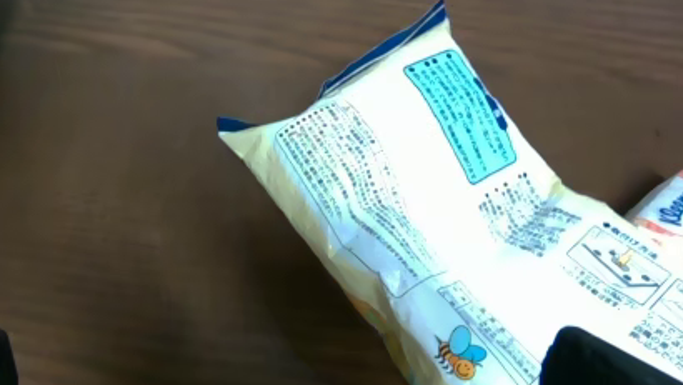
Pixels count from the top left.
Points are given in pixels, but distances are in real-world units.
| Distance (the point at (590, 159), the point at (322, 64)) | 14.7 centimetres. |
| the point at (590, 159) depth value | 29.3 centimetres. |
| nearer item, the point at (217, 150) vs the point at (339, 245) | The point at (339, 245). |
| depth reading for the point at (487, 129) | 22.3 centimetres. |
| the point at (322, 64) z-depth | 30.0 centimetres. |
